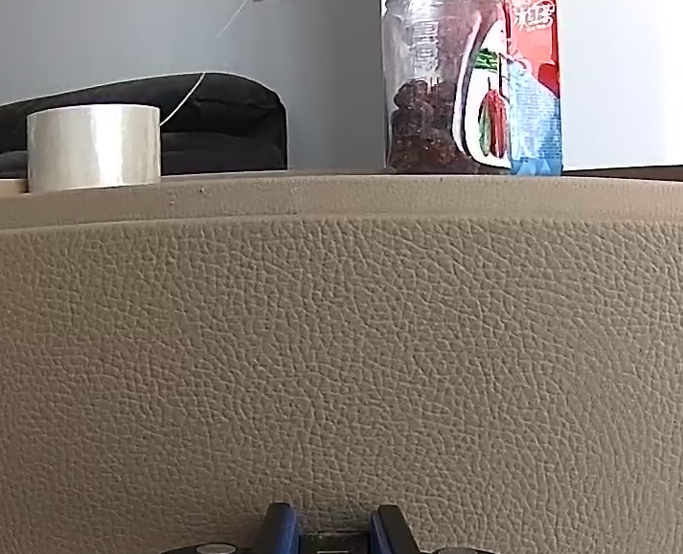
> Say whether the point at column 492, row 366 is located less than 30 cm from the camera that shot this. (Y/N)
Y
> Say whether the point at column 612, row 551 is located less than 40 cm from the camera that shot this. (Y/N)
Y
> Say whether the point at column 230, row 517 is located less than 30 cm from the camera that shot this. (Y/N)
Y
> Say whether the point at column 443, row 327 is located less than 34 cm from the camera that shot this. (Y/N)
Y
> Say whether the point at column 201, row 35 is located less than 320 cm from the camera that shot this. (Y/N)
Y
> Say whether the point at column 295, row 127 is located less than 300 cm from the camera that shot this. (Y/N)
Y
